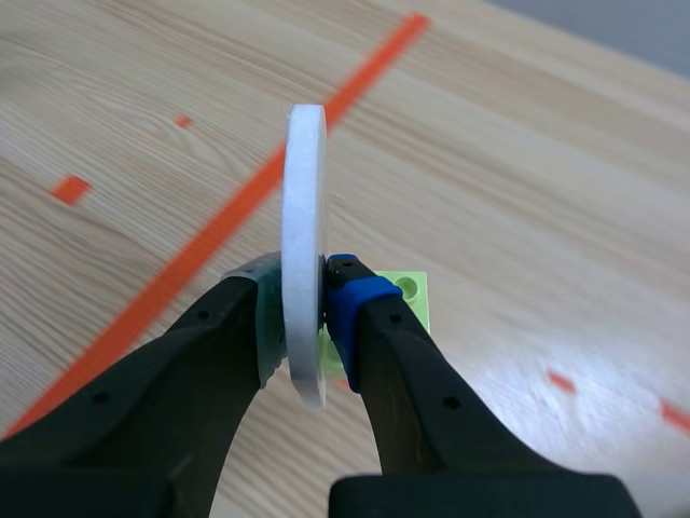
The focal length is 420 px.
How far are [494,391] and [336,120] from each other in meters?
0.228

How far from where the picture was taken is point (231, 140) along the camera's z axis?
12.42 inches

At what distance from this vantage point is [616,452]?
0.233m

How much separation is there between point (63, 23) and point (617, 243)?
48.8 cm

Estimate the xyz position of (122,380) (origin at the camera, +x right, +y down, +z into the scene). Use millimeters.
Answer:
(-37, 20, 67)

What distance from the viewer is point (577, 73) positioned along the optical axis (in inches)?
15.33

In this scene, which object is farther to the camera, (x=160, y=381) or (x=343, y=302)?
(x=343, y=302)

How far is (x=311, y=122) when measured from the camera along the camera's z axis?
9.8 centimetres

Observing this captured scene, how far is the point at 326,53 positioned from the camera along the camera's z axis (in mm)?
373

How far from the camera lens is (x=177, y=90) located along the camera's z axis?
0.336m

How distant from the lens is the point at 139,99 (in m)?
0.328

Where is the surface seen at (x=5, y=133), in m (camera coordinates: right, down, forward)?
(-0.250, -0.089, 0.301)

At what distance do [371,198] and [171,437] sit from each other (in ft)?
0.805

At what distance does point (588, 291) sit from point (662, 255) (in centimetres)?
7.2

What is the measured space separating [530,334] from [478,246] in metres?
0.067

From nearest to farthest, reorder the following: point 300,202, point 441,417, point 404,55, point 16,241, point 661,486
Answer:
point 441,417 < point 300,202 < point 661,486 < point 16,241 < point 404,55

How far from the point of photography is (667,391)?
25.2 cm

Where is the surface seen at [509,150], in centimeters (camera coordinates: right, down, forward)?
(12.6, -8.5, 33.5)

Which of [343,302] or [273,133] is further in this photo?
[273,133]

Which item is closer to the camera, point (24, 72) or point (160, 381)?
point (160, 381)

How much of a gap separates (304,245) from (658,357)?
0.273 meters

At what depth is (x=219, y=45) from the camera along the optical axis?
1.201 ft

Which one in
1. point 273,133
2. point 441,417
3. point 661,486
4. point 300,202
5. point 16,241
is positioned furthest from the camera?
point 273,133
